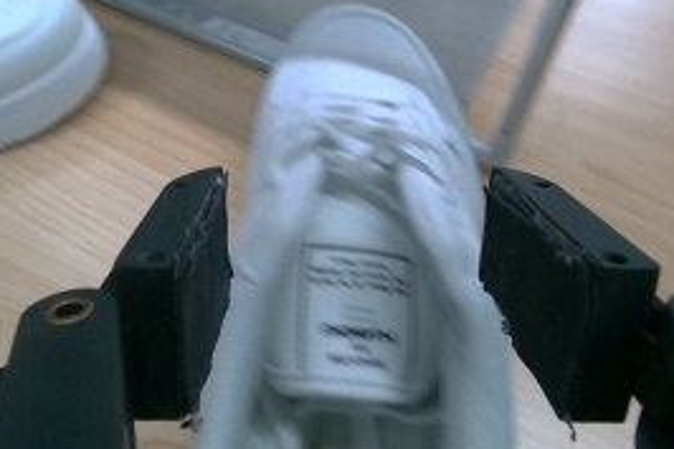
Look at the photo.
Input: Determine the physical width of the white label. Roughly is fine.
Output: 0.04 m
